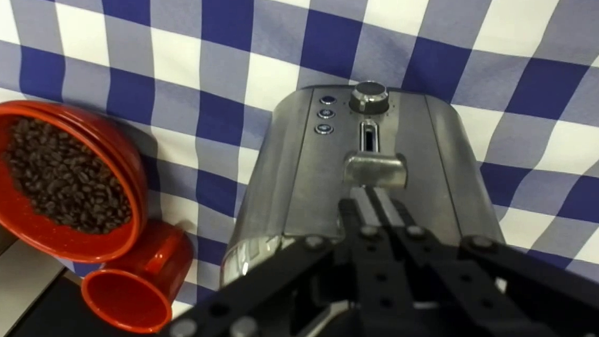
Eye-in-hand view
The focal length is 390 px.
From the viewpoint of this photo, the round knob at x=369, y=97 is 9.8 inches away.
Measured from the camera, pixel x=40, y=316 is 28.8 inches away.
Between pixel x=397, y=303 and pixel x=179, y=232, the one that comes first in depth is pixel x=397, y=303.
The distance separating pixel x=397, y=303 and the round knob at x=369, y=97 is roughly 7.1 inches.
